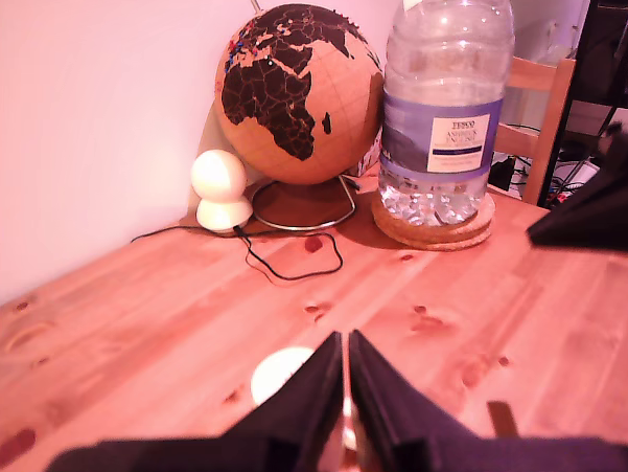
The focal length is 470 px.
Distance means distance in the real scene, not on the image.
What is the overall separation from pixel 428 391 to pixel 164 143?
493 mm

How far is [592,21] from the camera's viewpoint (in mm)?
1066

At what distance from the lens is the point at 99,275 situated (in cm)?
63.5

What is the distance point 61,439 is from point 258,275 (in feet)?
0.914

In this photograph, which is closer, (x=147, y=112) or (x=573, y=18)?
(x=147, y=112)

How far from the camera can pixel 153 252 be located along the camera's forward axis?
0.678m

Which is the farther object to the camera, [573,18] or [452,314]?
[573,18]

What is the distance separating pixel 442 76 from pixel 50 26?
17.20 inches

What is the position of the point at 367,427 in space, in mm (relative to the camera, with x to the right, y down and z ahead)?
(11, 39, 96)

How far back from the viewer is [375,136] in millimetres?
681

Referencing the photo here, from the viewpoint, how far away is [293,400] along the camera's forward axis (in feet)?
0.299

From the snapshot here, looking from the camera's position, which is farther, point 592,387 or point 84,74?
point 84,74

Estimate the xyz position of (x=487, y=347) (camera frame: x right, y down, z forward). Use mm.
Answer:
(188, 121, 504)

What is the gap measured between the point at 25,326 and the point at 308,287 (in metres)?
0.330

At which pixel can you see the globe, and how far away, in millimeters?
[301, 90], 598 millimeters

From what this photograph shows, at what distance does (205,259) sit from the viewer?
0.662m

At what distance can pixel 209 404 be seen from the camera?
0.459 meters

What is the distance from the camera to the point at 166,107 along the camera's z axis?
674 millimetres
